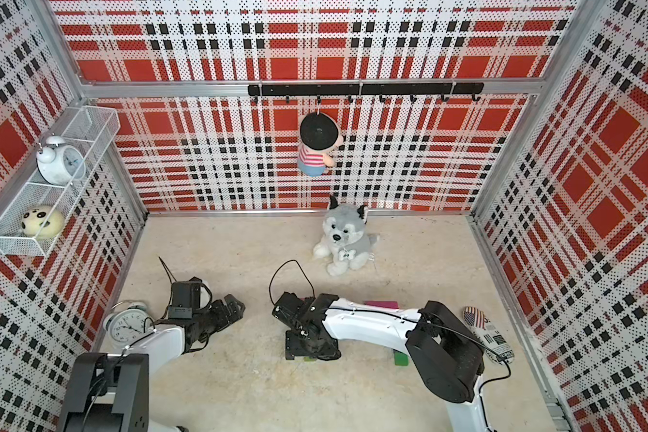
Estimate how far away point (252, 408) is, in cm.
83.6
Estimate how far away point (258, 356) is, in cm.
91.7
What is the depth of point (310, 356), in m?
0.81
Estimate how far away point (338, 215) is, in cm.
95.5
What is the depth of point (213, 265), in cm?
110.3
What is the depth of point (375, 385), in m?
0.87
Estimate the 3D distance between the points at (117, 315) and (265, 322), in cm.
38.8
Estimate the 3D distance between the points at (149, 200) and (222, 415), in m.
0.77
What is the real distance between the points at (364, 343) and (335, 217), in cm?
34.6
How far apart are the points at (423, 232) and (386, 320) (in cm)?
70.1
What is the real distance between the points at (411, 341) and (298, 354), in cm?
36.0
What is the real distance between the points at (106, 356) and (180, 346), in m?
0.17
